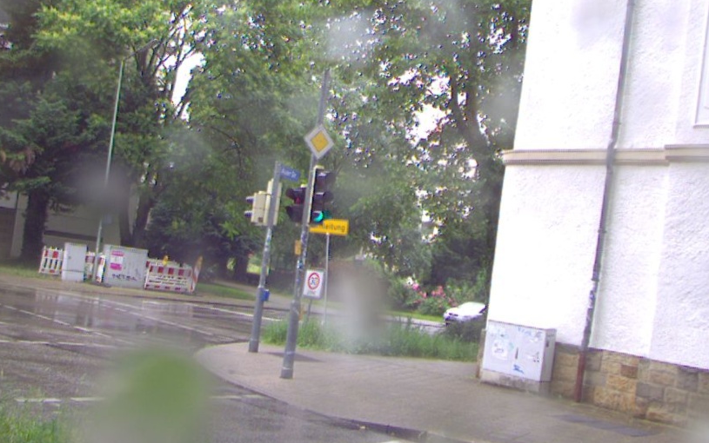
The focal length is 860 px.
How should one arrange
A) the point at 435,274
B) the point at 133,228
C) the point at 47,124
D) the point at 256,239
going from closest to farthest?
the point at 47,124, the point at 133,228, the point at 256,239, the point at 435,274

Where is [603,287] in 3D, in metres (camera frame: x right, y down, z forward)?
(3.88, 1.02, 13.72)

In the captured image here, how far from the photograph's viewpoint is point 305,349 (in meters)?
17.8

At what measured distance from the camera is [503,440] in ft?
31.4

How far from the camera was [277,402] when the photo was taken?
1071cm

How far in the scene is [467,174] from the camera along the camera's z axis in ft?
82.4

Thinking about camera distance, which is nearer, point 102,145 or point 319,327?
point 319,327

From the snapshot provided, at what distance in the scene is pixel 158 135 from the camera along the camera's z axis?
115 feet

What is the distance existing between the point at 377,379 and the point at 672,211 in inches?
201

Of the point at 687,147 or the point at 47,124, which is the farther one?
the point at 47,124

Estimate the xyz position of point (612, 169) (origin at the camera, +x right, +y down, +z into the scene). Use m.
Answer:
(4.01, -0.77, 13.76)

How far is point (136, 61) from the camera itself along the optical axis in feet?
126

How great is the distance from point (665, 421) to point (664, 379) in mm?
575

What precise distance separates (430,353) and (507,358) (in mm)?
5383

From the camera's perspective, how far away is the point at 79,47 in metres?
32.0

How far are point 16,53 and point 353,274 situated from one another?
86.3 ft

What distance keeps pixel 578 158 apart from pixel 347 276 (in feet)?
134

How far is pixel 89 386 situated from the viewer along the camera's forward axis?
31.2 ft

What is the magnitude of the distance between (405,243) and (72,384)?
2258 inches

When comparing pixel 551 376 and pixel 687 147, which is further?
pixel 551 376

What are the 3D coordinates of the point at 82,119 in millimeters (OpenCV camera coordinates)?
(-10721, -3846, 33344)

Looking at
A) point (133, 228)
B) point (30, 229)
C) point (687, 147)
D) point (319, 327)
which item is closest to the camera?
point (687, 147)

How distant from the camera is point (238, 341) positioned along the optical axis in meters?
19.0
